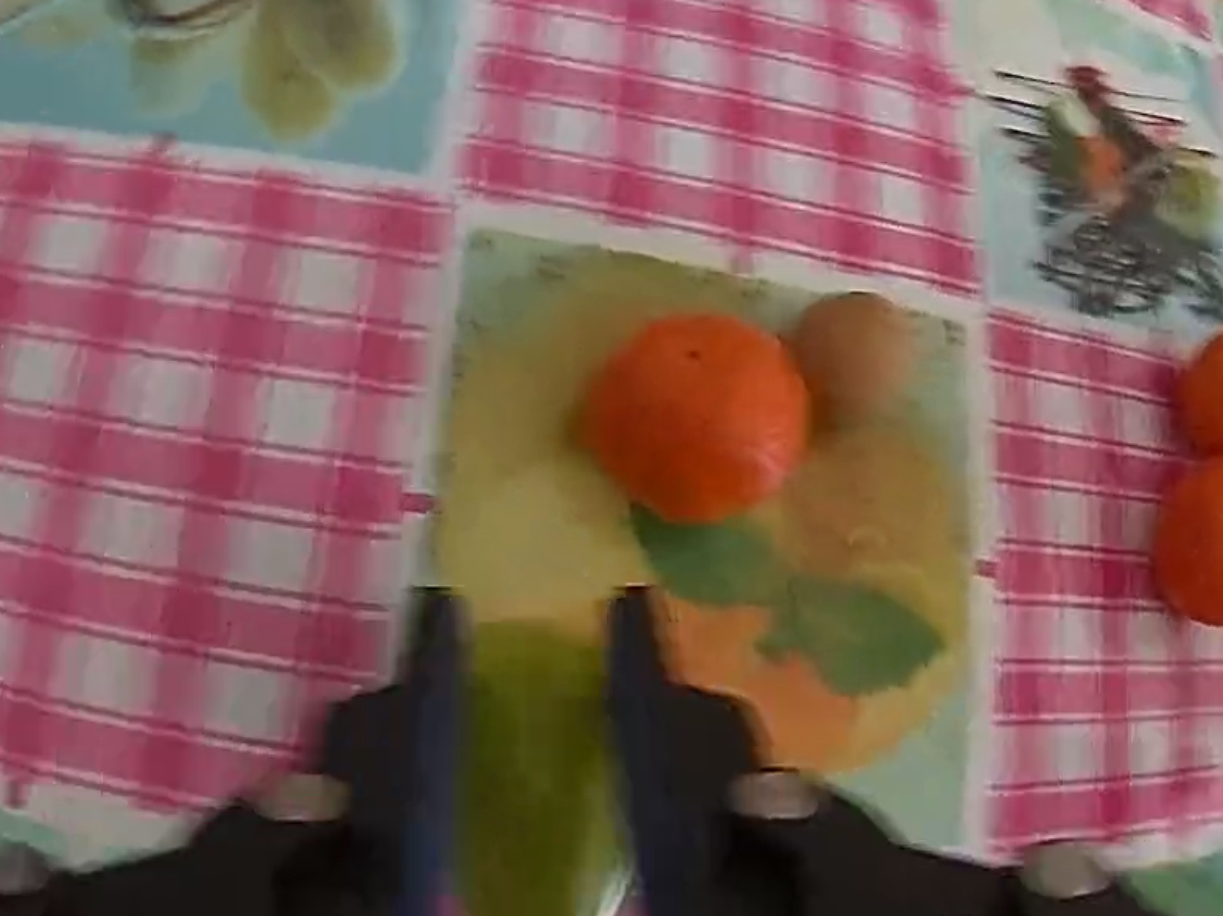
required jaw opening for the orange at <694, 416> = 1.5 inches
more remote of the green fruit at <556, 871> and the orange at <694, 416> = the orange
